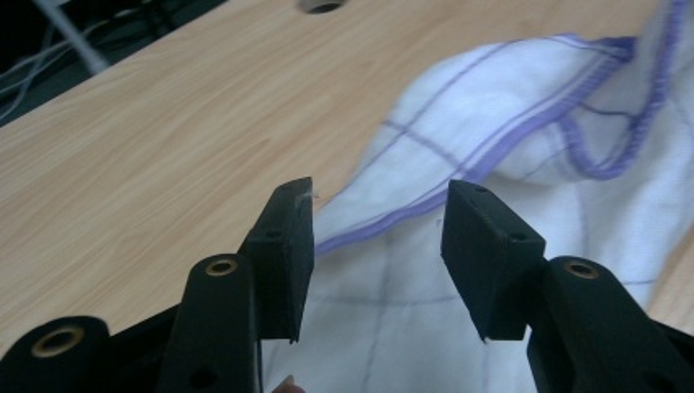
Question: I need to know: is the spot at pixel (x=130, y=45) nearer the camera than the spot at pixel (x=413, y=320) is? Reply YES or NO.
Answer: NO

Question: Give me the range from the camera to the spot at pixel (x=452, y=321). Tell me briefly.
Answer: About 5.8 in from the camera.

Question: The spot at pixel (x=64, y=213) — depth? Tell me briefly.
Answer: Roughly 8.8 in from the viewpoint.

